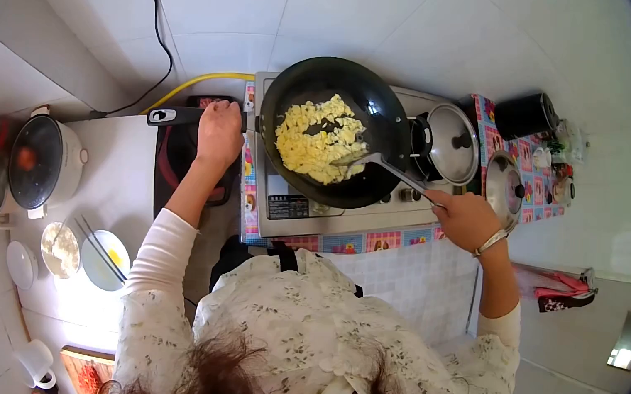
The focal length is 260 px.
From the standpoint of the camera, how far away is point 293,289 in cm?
29.5

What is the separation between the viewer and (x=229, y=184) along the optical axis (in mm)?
859

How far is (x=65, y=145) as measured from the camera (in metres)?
0.363

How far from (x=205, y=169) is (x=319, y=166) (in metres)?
0.261

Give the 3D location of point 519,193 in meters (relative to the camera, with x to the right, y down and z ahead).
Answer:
(0.729, -0.013, 0.695)

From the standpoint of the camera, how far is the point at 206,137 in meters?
0.362

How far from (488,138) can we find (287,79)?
75.1 cm

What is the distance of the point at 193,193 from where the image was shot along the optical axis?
344mm

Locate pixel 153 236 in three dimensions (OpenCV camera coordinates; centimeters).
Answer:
(-22.2, 5.5, 30.0)

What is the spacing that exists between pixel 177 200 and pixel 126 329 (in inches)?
7.93

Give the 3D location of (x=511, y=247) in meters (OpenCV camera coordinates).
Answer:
(1.458, 0.365, 1.451)

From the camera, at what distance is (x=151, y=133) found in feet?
1.709

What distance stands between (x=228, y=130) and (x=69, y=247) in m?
0.491

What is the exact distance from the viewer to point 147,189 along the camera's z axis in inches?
20.95

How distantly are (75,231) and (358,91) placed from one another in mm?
732

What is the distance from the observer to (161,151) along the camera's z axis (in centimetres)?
81.8

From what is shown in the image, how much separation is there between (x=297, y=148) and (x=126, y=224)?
1.545ft

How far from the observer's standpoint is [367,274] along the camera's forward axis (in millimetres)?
1511
